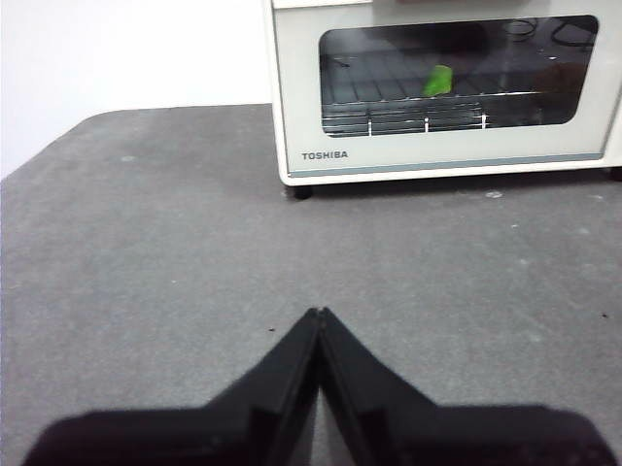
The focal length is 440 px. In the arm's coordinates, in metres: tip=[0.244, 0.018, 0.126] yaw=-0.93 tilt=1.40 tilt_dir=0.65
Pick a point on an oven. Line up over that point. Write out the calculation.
Oven: pixel (426, 107)
Where the gripper would land: below the picture
Error right in the picture ≈ 0.091 m
Error up in the picture ≈ 0.296 m
Picture right, in the arm's axes = (cos(yaw), sin(yaw)) = (cos(-0.93), sin(-0.93)) = (0.598, -0.802)
Picture up, in the arm's axes = (-sin(yaw), cos(yaw)) = (0.802, 0.598)
Move = error right × picture right + error up × picture up = 0.091 × (0.598, -0.802) + 0.296 × (0.802, 0.598) = (0.292, 0.104) m
New position = tip + move = (0.244, 0.018) + (0.292, 0.104) = (0.536, 0.122) m
Distance to move = √(0.292² + 0.104²) = 0.310 m
Lined up before the move (within 0.02 m)? 0.310 ≥ 0.02, so no
